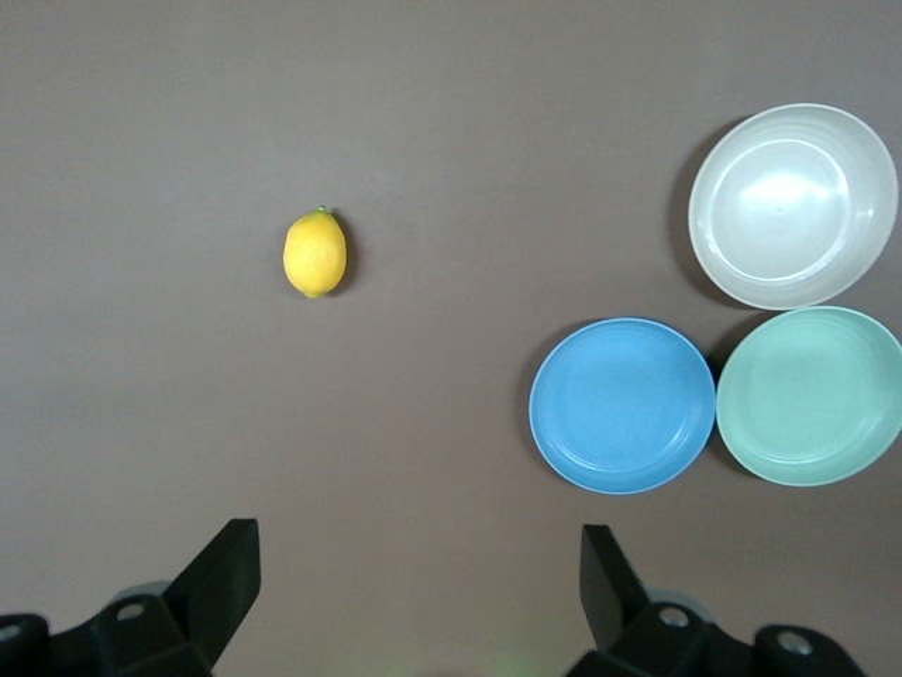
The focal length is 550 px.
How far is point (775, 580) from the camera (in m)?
0.64
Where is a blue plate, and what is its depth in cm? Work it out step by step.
Position in the image: (622, 398)
Opposite edges: (530, 406), (715, 406)
Apparent size = 715 - 530 = 185 px
Physical size ≈ 19.5 cm
Depth = focal length · physical size / apparent size = 550 · 19.5 / 185 = 58.0 cm
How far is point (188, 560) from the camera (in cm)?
68.2
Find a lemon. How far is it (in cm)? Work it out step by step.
Position in the image: (314, 260)
Opposite edges: (297, 221), (333, 288)
Apparent size = √((333 - 297)² + (288 - 221)²) = 76 px
Physical size ≈ 7.6 cm
Depth = focal length · physical size / apparent size = 550 · 7.6 / 76 = 55.0 cm
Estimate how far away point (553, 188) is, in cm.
56.9
